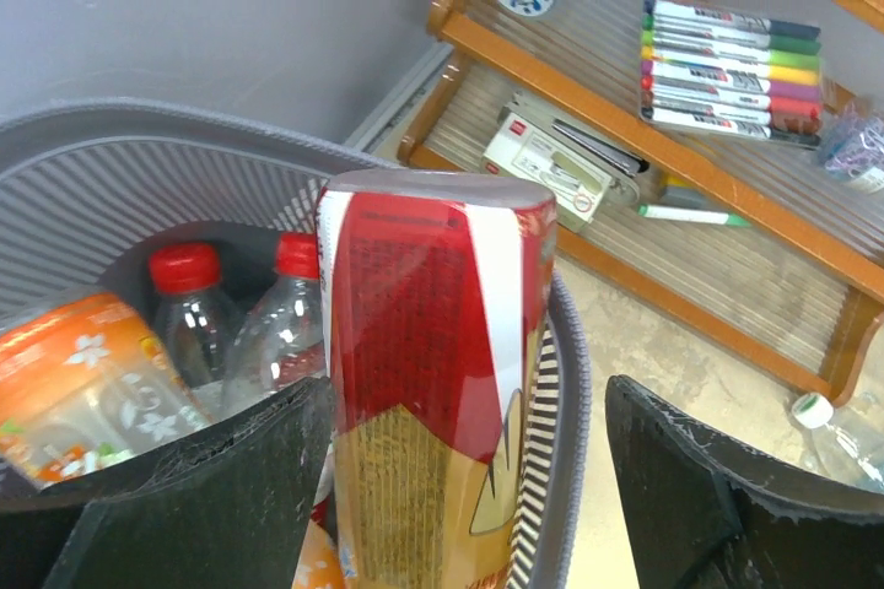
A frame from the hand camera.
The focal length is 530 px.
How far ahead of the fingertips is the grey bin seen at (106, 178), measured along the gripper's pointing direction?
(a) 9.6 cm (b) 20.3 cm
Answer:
a
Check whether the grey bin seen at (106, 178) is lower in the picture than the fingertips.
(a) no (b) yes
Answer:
a
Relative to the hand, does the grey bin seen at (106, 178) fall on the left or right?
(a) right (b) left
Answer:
b
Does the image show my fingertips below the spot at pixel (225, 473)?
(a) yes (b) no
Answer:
b
